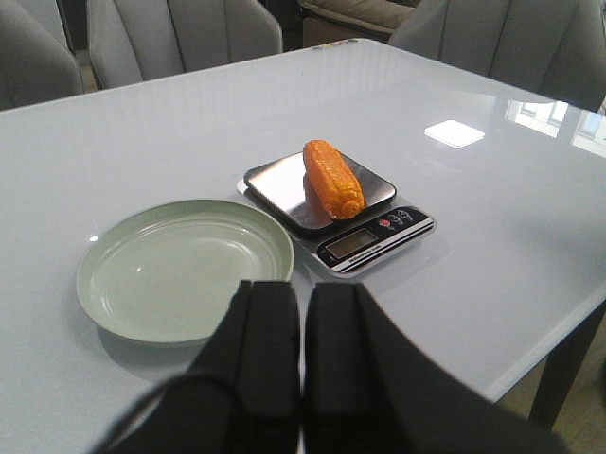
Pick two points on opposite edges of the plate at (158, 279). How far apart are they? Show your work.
True span ≈ 19.1 cm
Edge pixels: (100, 325), (259, 210)
Span in the image = √((259 - 100)² + (325 - 210)²) = 196 px
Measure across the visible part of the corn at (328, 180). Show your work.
True span ≈ 4.3 cm
Edge pixels: (313, 188), (350, 169)
Span in the image = √((350 - 313)² + (188 - 169)²) = 42 px
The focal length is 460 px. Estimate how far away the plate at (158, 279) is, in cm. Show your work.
Depth = focal length × true span / span in the image = 460 × 19.1 / 196 = 44.8 cm
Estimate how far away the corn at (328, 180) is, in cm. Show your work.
Depth = focal length × true span / span in the image = 460 × 4.3 / 42 = 47.1 cm
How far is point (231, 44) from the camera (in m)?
1.240
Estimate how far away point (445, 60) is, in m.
1.151
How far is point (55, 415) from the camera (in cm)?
34.0
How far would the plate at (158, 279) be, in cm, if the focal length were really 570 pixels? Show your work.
Depth = focal length × true span / span in the image = 570 × 19.1 / 196 = 55.5 cm
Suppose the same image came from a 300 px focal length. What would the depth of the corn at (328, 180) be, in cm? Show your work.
Depth = focal length × true span / span in the image = 300 × 4.3 / 42 = 30.7 cm
